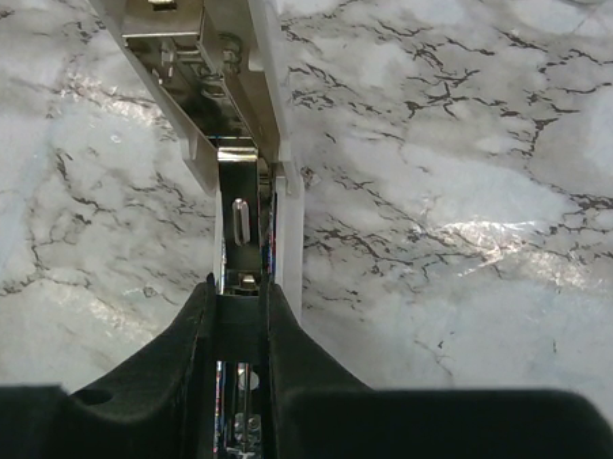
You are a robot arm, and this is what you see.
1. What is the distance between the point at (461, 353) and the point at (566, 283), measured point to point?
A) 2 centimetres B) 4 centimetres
B
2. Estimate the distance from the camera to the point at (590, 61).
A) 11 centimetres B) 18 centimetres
B
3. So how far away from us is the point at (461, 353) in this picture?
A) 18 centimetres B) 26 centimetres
A
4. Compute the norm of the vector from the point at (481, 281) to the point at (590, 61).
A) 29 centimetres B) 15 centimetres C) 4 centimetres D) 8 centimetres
D
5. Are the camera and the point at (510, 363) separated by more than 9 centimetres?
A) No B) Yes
B
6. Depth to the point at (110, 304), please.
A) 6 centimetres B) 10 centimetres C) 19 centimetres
C
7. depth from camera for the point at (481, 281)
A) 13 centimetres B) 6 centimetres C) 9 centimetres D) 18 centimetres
D
